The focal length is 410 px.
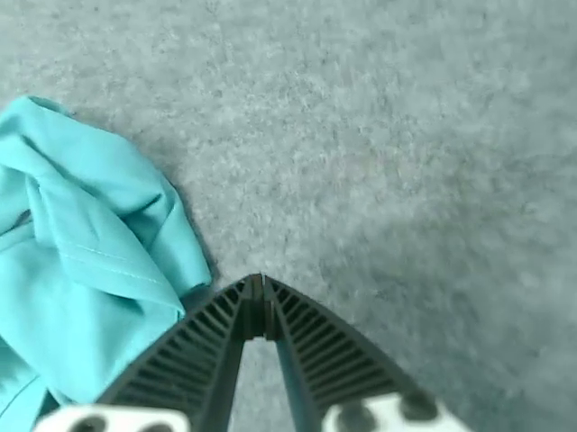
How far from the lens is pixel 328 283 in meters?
0.199

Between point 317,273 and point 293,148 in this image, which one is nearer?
point 317,273

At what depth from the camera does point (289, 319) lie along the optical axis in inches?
4.30

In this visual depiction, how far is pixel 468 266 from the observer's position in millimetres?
190

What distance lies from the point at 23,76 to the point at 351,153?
10.18 inches

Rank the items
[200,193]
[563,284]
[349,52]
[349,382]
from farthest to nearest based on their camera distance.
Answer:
[349,52], [200,193], [563,284], [349,382]

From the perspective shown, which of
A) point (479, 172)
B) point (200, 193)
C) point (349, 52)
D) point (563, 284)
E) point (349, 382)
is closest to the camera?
point (349, 382)

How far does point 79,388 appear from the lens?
16.9 cm

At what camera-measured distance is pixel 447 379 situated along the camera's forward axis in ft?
0.566

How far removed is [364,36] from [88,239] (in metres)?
0.203

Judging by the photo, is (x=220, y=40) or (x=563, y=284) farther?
(x=220, y=40)

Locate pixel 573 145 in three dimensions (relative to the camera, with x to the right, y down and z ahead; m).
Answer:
(0.143, -0.036, 0.205)

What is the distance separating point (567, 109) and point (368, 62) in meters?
0.111

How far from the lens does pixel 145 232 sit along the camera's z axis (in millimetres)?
213

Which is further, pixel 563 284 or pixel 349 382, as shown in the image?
pixel 563 284

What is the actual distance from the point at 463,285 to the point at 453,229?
28 millimetres

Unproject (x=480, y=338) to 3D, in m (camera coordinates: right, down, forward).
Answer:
(0.083, 0.053, 0.177)

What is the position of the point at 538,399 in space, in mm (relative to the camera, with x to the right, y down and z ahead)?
(100, 73, 163)

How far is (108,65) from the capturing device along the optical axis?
0.967 ft

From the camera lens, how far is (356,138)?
0.753ft

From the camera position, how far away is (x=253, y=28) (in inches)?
11.18

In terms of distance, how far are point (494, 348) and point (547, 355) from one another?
0.067 feet
